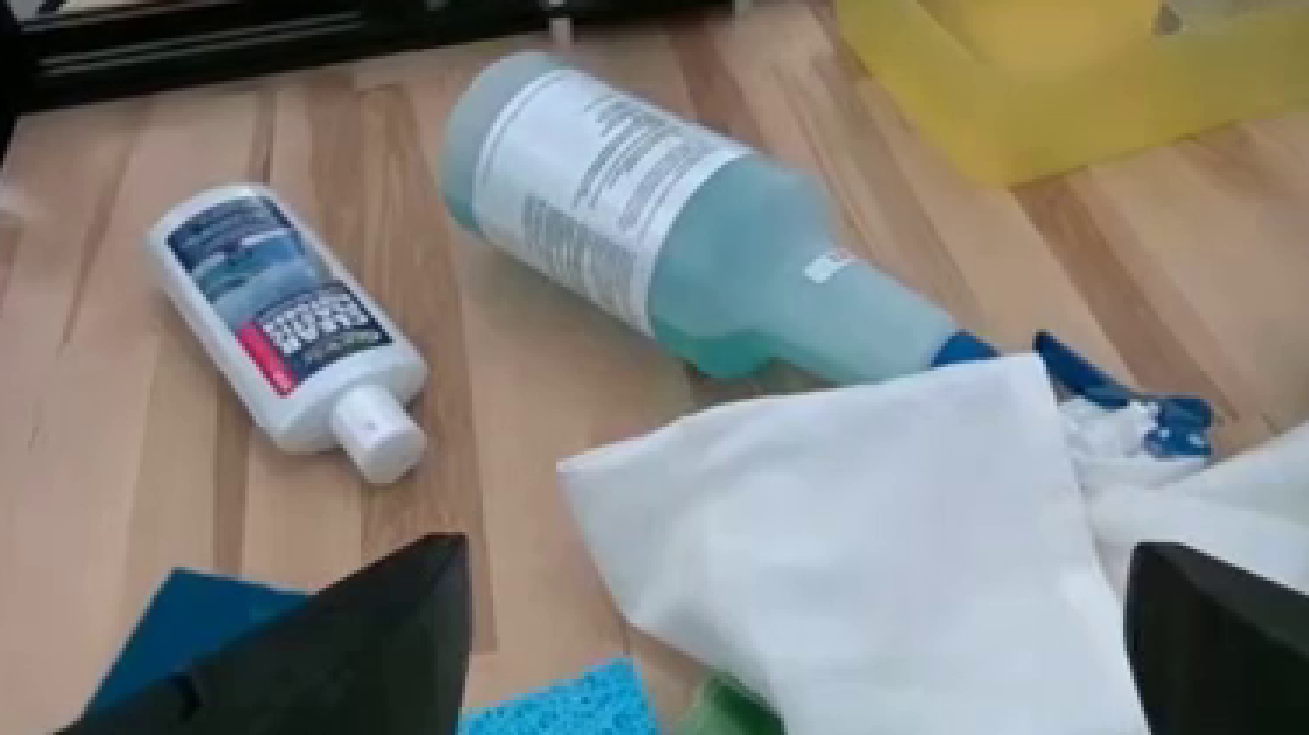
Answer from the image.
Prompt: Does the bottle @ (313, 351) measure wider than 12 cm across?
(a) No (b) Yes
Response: a

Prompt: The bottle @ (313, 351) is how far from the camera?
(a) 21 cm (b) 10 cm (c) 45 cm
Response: c

